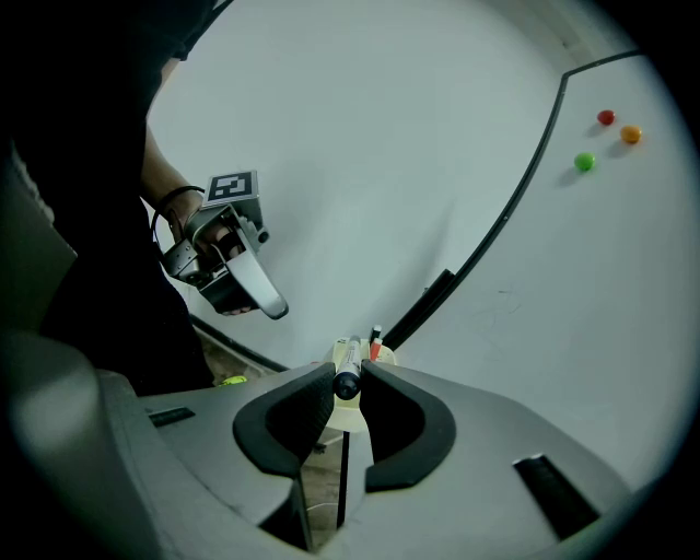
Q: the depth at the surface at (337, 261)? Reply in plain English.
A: Somewhere near 671 mm.
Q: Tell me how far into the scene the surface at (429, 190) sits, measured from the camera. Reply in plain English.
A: Close to 544 mm.
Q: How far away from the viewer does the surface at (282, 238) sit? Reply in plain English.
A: Maybe 639 mm.
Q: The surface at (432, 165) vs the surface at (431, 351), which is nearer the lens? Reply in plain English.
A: The surface at (431, 351), it seems.
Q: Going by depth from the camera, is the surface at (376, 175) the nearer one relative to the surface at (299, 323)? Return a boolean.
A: True
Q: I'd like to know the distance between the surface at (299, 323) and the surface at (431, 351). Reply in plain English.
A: I get 722 mm.
